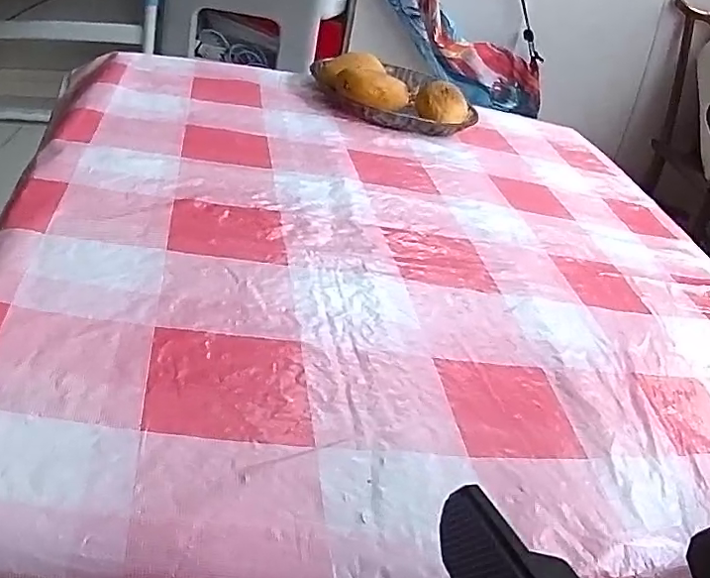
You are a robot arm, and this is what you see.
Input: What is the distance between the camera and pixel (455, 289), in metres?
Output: 0.306m
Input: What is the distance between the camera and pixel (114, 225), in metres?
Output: 0.273m
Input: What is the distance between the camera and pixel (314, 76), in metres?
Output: 0.511m
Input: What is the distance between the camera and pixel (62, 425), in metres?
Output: 0.170m
